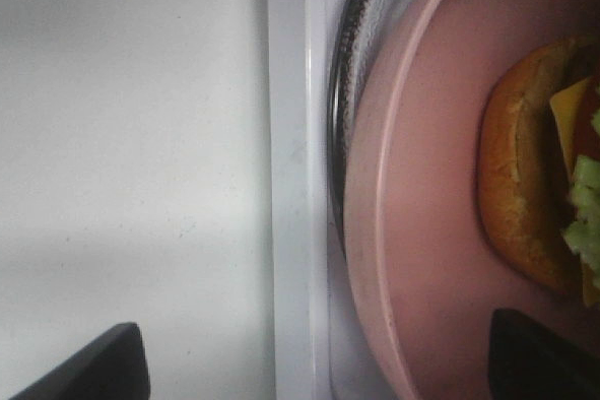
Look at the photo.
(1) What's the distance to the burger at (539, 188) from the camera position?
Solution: About 19.0 cm from the camera.
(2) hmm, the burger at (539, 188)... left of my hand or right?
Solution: Right!
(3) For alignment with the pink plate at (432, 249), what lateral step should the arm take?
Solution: 5.0 cm to the right or so.
